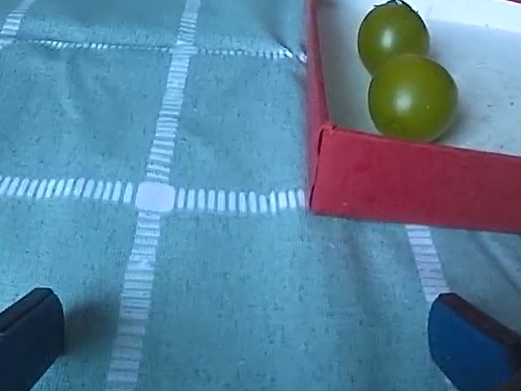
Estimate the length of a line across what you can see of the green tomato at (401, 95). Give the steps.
True span ≈ 3.3 cm
Edge pixels: (369, 89), (456, 106)
Span in pixels = √((456 − 369)² + (106 − 89)²) = 89 px
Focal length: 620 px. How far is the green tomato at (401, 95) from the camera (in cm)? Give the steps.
Depth = focal length × true span ÷ span in pixels = 620 × 3.3 ÷ 89 = 23.0 cm
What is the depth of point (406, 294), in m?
0.17
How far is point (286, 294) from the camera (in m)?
0.17
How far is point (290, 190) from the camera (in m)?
0.21
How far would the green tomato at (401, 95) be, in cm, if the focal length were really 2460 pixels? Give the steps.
Depth = focal length × true span ÷ span in pixels = 2460 × 3.3 ÷ 89 = 91.2 cm
